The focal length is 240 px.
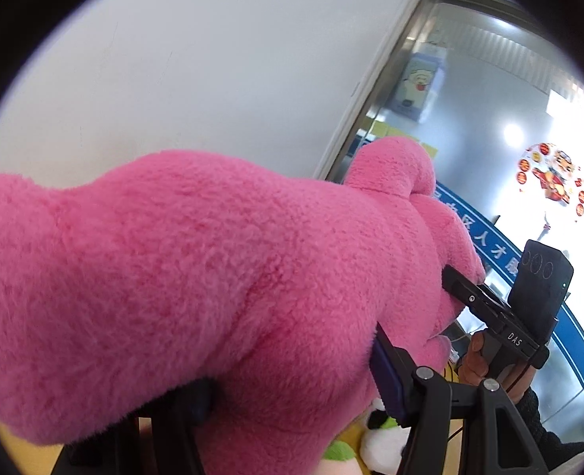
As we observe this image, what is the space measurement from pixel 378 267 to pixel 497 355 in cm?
18.2

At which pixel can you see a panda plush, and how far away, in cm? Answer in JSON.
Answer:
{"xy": [382, 451], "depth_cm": 27.8}

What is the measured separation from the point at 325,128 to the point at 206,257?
37.77 inches

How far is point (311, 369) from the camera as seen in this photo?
76 mm

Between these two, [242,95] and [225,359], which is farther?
[242,95]

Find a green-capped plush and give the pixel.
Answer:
(339, 467)

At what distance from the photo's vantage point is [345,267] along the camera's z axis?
9.7 cm

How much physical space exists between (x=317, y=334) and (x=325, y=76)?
91.2cm

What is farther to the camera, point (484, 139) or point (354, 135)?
point (354, 135)

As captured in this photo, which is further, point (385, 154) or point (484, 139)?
point (484, 139)

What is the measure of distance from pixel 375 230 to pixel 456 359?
878mm

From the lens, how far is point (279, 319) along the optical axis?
0.080 metres

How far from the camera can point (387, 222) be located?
0.452ft

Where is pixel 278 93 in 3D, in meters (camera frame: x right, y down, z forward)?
(-0.049, -0.475, 0.702)

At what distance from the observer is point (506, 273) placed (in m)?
0.565

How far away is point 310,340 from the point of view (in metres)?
0.079

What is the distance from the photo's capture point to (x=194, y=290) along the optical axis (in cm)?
6.3

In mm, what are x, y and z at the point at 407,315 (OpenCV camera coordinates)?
(70, 46, 130)

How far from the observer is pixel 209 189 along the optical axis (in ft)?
0.236
